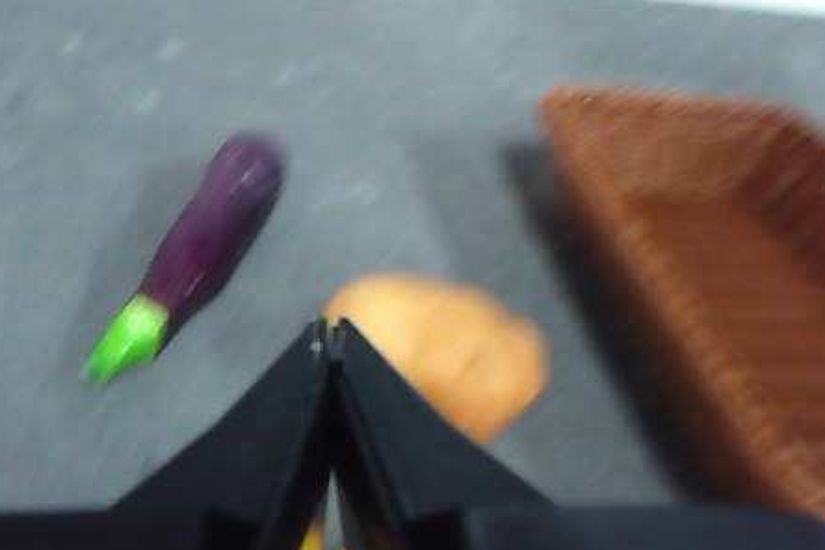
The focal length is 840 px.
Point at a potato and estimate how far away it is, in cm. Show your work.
Location: (448, 352)
Edges: (374, 275), (530, 404)
Size in the image = √((530 − 374)² + (404 − 275)²) = 202 px
Actual size ≈ 7.9 cm
Depth = focal length × actual size / size in the image = 840 × 7.9 / 202 = 32.9 cm
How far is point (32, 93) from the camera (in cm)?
51.4
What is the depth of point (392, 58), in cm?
64.9
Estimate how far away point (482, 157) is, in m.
0.55
